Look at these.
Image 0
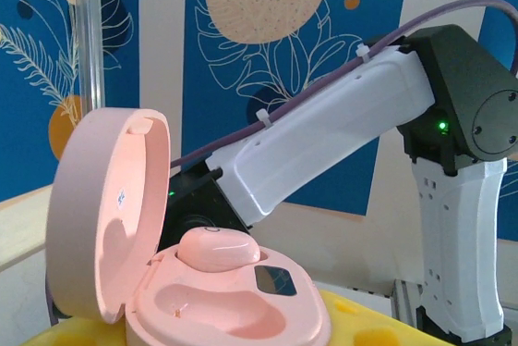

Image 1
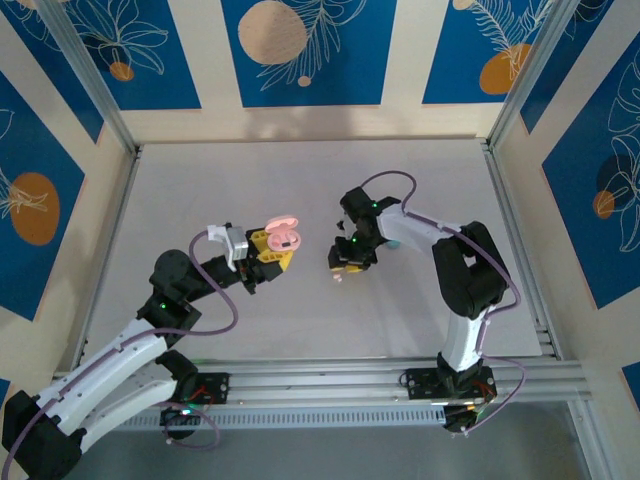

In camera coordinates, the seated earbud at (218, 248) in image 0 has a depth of 93 mm.
